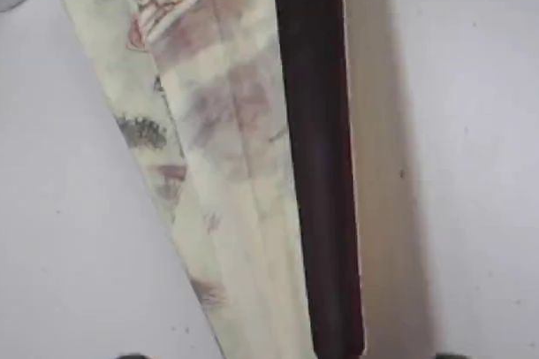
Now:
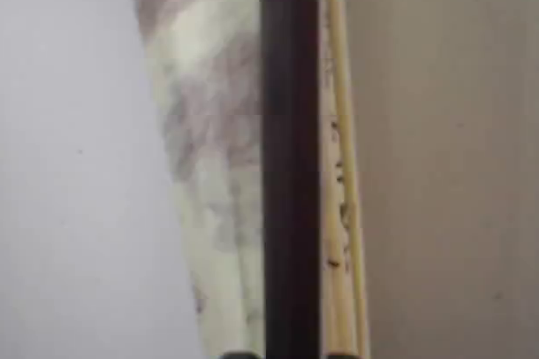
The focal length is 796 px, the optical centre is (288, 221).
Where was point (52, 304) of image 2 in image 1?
[21, 353]
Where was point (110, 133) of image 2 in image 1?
[80, 207]
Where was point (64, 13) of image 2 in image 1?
[47, 123]
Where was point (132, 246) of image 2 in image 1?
[94, 289]
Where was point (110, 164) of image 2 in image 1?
[79, 229]
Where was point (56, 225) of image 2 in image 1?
[29, 286]
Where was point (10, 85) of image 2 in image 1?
out of view
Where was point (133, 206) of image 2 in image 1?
[96, 258]
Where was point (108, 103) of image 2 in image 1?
[80, 184]
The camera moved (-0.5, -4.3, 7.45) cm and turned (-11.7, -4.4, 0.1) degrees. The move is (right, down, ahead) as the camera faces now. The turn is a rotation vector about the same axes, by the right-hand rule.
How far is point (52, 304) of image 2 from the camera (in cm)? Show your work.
In image 1: (21, 353)
Lens distortion: small
With the camera's turn undone = (21, 353) rotated by (11.7, 4.4, -0.1) degrees = (91, 188)
Shift in y = 188 − 304 = -116 px
Pixels from centre = 188 − 221 = -33 px
Depth = (focal length × move down − pixels from centre × move ahead) / shift = (796 × (-4.3) − (-33) × 7.45) / (-116) = (-3422.8 − (-245.85)) / (-116) = -3176.95 / (-116) = 27.4 cm
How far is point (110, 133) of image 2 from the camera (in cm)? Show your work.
In image 1: (80, 207)
Lens distortion: small
With the camera's turn undone = (80, 207) rotated by (11.7, 4.4, -0.1) degrees = (140, 43)
Shift in y = 43 − 133 = -90 px
Pixels from centre = 43 − 221 = -178 px
Depth = (focal length × move down − pixels from centre × move ahead) / shift = (796 × (-4.3) − (-178) × 7.45) / (-90) = (-3422.8 − (-1326.1)) / (-90) = -2096.7 / (-90) = 23.3 cm
